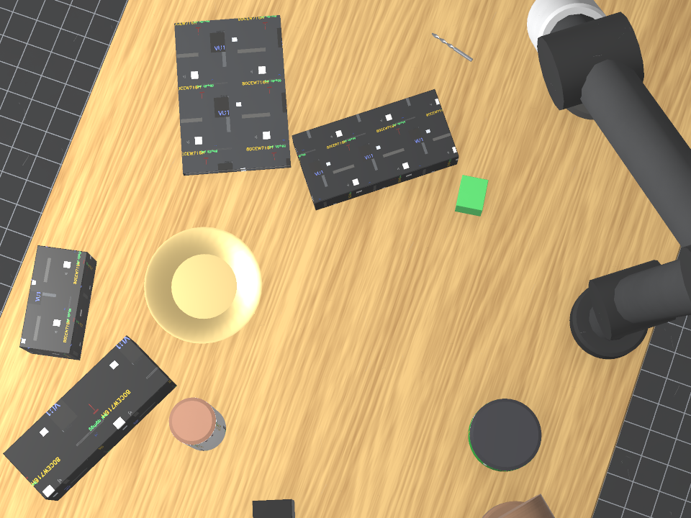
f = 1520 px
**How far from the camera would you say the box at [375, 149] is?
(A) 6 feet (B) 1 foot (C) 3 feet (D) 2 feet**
A

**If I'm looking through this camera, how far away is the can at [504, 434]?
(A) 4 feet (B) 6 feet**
B

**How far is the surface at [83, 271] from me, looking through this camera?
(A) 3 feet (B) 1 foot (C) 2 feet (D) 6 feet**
D

